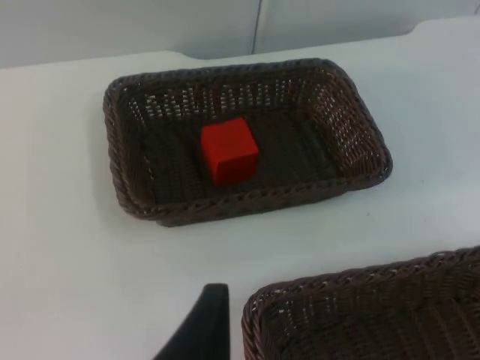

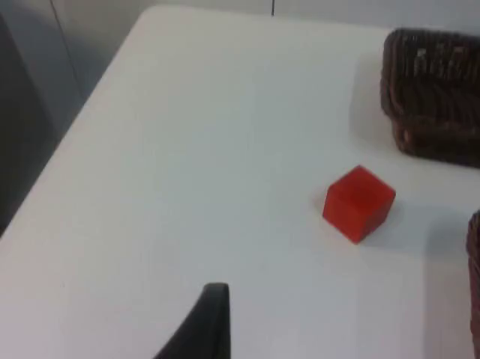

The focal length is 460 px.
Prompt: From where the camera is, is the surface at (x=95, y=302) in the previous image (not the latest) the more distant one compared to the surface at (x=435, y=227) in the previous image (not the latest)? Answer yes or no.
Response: no

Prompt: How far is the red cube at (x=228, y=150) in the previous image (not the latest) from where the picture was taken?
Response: It's about 484 millimetres away.

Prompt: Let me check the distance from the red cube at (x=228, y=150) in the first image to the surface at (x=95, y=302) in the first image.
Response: That's roughly 201 millimetres.

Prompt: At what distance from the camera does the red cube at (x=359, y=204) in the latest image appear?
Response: The red cube at (x=359, y=204) in the latest image sits about 452 millimetres away.

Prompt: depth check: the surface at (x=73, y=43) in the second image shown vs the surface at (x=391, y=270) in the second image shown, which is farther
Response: The surface at (x=73, y=43) in the second image shown is the farther one.

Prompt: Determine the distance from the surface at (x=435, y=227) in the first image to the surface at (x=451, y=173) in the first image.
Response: Around 91 millimetres.

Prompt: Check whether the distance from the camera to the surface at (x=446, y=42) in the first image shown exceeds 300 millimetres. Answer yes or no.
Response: yes

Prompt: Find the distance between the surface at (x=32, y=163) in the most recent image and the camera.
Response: The depth is 1136 millimetres.

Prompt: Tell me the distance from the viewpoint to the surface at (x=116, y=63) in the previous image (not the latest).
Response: About 637 millimetres.

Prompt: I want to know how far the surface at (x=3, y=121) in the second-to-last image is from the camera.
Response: Approximately 561 millimetres.

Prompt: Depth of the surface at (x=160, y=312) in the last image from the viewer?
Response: The surface at (x=160, y=312) in the last image sits about 423 millimetres away.

